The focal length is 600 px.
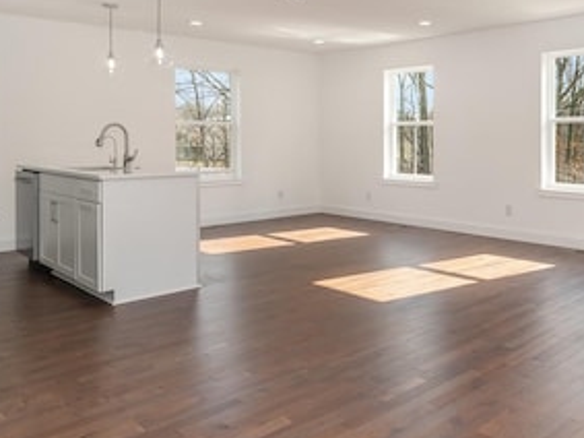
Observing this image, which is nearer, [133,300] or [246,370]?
[246,370]

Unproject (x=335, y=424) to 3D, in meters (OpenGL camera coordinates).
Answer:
(0.21, -0.85, -2.71)

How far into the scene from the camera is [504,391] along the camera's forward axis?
2.86 meters

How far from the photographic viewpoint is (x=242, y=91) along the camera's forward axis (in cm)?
857

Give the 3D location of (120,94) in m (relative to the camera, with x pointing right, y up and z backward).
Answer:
(-1.96, 1.53, -7.63)

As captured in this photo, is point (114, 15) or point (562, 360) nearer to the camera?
point (562, 360)

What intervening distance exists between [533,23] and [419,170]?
2.60 m

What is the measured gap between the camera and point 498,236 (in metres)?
6.87

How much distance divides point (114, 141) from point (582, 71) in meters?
5.42

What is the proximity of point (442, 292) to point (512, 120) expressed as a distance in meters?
2.88

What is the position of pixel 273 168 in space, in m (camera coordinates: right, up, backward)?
(-0.21, 0.76, -9.02)

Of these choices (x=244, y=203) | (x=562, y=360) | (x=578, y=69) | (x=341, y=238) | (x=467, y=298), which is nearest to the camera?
(x=562, y=360)

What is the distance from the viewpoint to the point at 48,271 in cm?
607

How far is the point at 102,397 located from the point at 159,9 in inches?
166

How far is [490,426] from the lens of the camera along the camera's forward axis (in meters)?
2.55

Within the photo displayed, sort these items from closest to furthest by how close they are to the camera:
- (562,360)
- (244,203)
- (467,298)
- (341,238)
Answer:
1. (562,360)
2. (467,298)
3. (341,238)
4. (244,203)

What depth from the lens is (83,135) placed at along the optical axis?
7.47 metres

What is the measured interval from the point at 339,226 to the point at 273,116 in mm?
1986

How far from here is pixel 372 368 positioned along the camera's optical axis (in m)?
3.27

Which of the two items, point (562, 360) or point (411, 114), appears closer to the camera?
point (562, 360)

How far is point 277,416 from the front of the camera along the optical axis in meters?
2.83

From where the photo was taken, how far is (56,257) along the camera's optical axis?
18.7 ft

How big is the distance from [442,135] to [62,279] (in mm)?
4453
